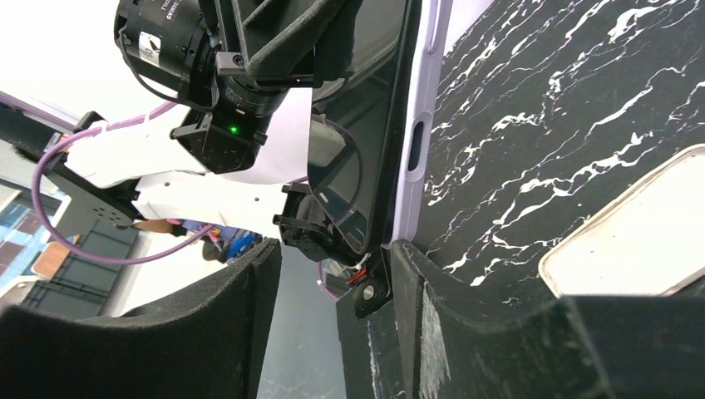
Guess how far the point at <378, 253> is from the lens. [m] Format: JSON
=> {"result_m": 0.504}
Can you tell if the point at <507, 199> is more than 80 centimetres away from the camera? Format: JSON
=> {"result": false}
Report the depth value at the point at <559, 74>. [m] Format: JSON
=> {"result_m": 0.402}
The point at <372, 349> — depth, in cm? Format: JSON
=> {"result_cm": 44.1}
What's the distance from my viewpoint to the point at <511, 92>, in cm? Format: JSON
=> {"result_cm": 44.9}
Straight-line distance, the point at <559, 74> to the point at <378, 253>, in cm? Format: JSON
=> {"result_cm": 30.9}
